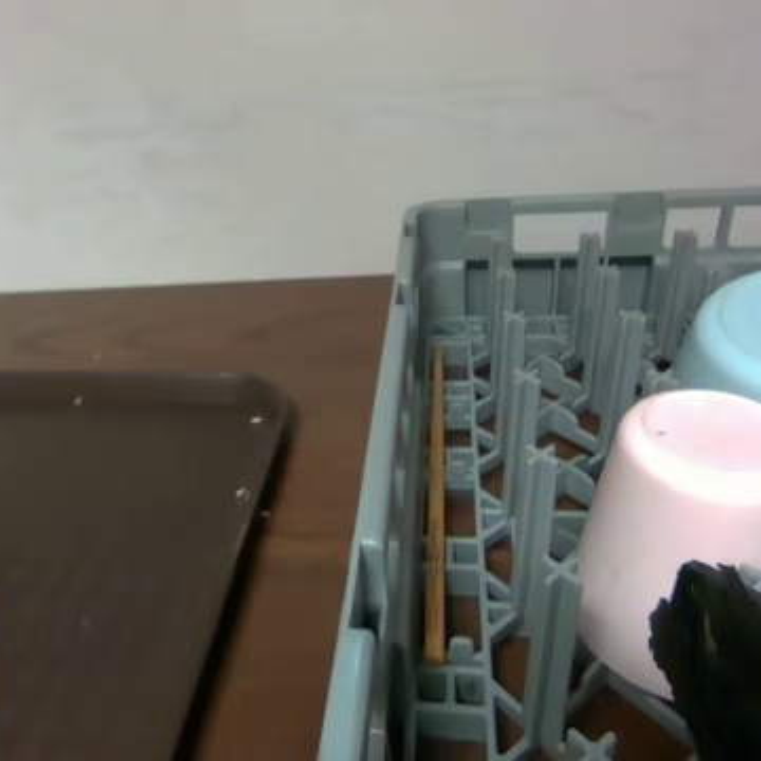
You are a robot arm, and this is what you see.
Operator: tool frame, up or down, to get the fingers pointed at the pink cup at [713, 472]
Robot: down
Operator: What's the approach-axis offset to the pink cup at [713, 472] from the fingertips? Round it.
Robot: 10 centimetres
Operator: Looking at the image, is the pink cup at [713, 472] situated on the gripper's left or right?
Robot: right
